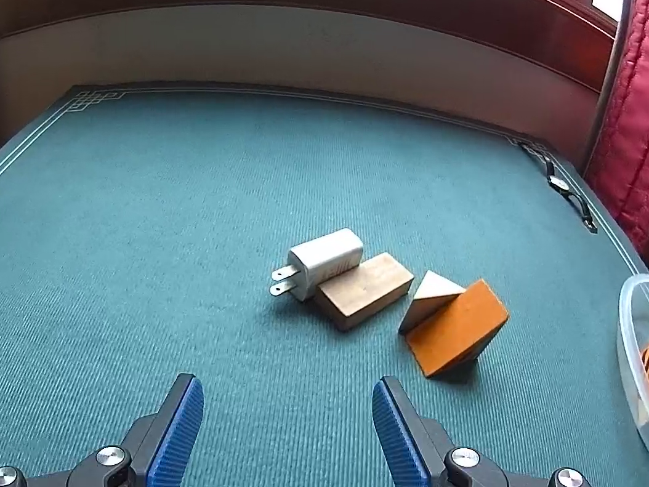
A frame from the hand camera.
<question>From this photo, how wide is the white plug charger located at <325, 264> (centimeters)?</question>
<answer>2.6</answer>
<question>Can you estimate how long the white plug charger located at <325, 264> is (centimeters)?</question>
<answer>6.2</answer>
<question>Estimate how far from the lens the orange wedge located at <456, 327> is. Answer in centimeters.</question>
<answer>19.7</answer>
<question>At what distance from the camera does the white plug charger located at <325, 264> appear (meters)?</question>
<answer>0.214</answer>
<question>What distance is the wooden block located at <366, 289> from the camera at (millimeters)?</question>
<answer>221</answer>
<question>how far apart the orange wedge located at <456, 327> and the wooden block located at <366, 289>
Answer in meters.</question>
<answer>0.058</answer>
